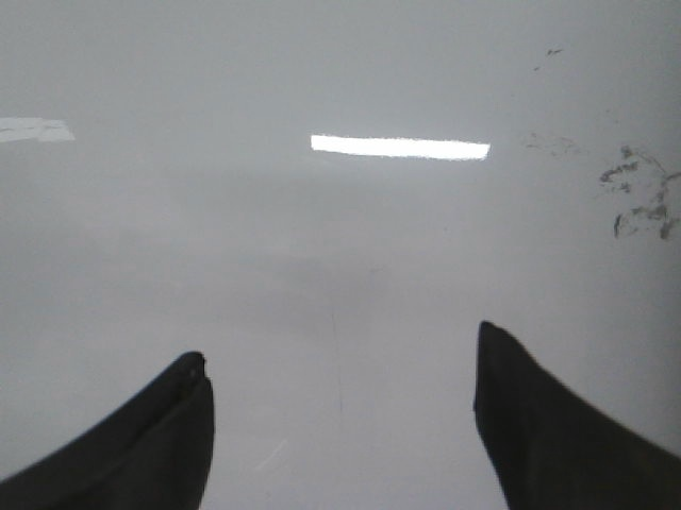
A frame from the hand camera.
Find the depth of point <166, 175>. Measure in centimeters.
Roughly 35.3 cm
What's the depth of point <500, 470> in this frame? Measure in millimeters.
Roughly 104 mm
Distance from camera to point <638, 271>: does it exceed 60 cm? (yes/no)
No
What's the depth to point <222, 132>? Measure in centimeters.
Roughly 34.9 cm
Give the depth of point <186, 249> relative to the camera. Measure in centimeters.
Roughly 35.7 cm
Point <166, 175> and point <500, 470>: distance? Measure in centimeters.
Roughly 30.2 cm
